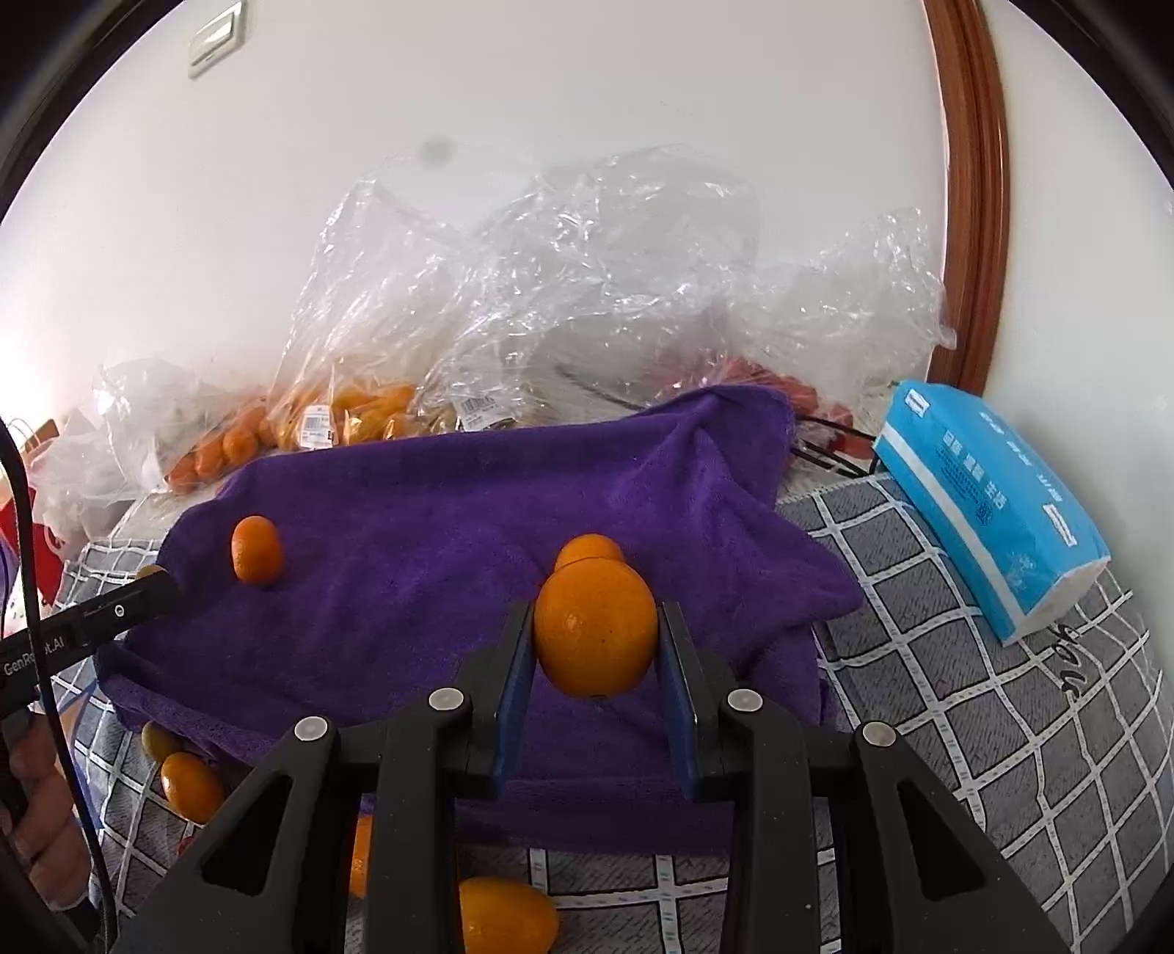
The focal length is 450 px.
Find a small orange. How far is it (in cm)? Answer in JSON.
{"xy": [593, 610], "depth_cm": 10.1}
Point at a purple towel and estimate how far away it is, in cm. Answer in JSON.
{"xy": [409, 541], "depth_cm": 24.0}
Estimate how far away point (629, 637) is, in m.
0.10
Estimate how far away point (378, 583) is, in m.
0.21
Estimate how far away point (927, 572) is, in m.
0.18
